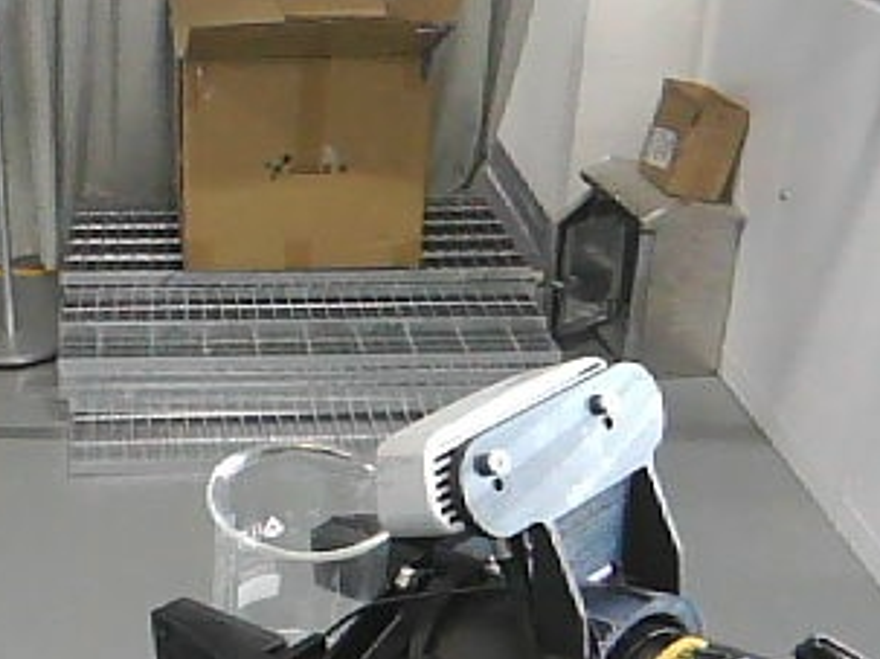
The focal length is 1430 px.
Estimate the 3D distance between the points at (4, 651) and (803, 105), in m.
1.692
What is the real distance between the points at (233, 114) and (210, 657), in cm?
244.6
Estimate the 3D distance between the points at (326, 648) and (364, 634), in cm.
1.1
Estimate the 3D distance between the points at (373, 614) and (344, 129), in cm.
255.0
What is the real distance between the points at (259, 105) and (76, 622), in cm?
111.9
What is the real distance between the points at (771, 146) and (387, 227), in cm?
74.9
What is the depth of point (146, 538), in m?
2.355
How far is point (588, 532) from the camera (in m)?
0.348
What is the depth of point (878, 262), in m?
2.230
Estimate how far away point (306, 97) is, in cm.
282.8
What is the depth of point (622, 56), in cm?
325.2
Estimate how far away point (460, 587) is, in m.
0.367
